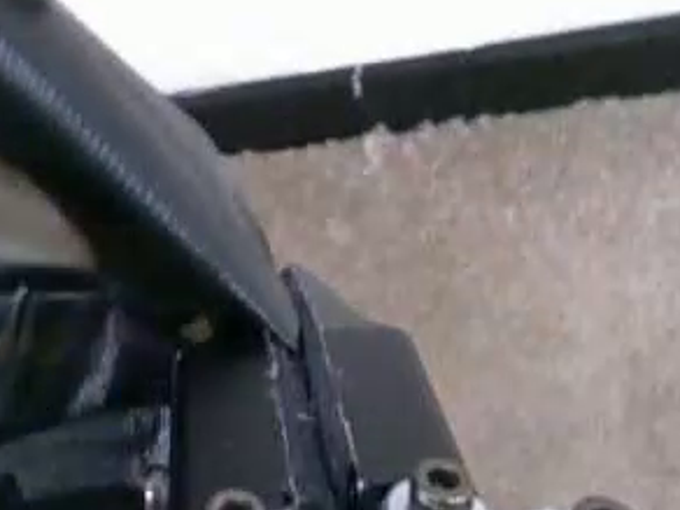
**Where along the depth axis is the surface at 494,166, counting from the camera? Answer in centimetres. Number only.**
58.9

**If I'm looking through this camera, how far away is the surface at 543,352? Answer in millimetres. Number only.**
530

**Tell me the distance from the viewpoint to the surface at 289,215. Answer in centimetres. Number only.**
58.3

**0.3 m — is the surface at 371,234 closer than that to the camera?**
no

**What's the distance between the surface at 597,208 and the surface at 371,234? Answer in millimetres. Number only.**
153

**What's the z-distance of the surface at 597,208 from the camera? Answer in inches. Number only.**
22.3

